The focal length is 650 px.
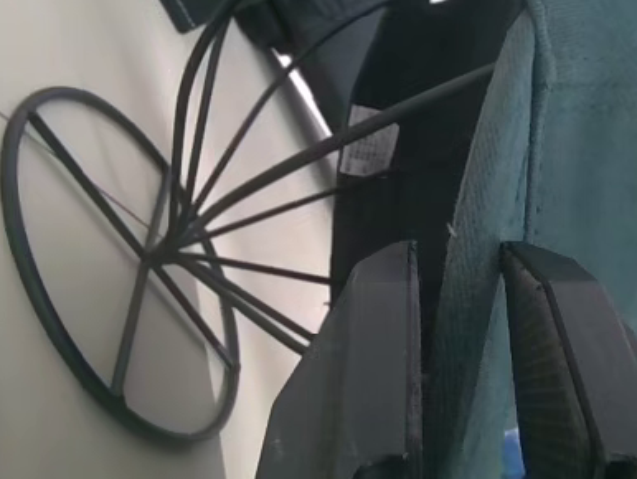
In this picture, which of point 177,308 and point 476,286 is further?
point 177,308

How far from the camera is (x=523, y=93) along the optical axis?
0.324ft

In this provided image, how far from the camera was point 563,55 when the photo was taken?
101 millimetres

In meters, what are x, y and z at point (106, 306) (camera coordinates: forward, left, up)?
(0.206, 0.063, -0.020)

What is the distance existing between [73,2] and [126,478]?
0.186 m

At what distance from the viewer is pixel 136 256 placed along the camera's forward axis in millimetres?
238

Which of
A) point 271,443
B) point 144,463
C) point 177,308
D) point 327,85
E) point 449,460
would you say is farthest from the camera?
point 327,85

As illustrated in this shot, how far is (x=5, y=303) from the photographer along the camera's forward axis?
16.5cm

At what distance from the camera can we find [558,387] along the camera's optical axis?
0.067 m

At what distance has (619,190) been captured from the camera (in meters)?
0.117

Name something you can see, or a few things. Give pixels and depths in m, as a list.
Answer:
- hat stand [184, 220]: 0.260 m

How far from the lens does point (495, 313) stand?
99 millimetres

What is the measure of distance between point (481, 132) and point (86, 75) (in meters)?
0.198

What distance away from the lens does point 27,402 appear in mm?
159

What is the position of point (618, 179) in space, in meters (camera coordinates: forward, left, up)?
(0.115, -0.055, 0.011)

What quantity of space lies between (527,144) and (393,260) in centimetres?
3.2

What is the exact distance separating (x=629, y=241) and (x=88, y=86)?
0.204 metres

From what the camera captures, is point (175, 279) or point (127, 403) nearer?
point (127, 403)
